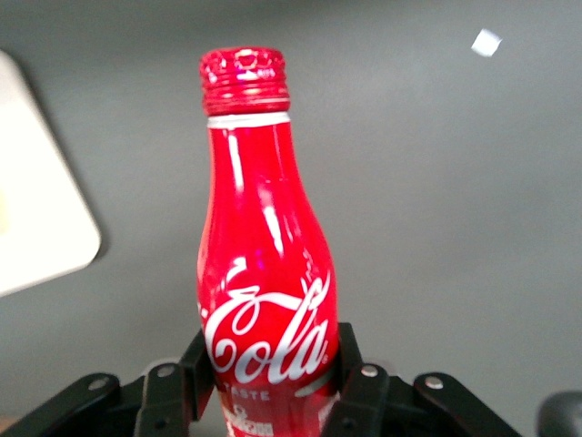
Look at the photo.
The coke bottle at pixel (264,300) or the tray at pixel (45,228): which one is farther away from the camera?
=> The farther one is the tray.
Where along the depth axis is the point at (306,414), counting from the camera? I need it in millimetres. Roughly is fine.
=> Roughly 128 millimeters.
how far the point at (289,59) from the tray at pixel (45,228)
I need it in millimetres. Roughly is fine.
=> roughly 351 millimeters
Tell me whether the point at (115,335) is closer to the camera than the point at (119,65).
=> no
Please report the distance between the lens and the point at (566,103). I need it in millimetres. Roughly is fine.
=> About 422 millimeters from the camera.
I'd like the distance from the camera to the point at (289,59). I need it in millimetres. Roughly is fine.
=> Roughly 393 millimeters.
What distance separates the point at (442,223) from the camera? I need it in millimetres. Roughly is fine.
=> I'd estimate 445 millimeters.
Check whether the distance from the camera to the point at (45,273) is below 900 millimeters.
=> yes
